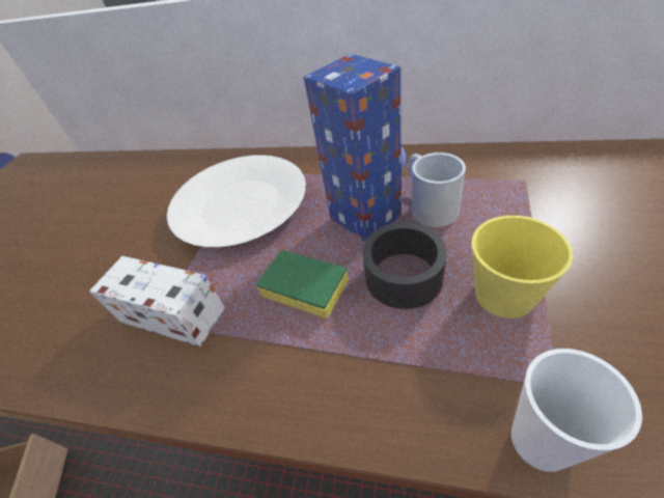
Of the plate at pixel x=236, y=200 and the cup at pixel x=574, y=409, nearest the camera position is the cup.
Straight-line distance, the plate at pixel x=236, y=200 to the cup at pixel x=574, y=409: 51.4 cm.
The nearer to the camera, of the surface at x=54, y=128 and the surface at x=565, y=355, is the surface at x=565, y=355.
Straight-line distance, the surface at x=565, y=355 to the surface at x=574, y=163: 41.0 cm.
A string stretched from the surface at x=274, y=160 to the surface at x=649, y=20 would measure 63.7 cm.
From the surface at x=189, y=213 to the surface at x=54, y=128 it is 217.0 cm.
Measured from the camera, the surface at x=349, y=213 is 50.3 cm away.
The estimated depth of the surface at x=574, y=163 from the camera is 57.0 cm.
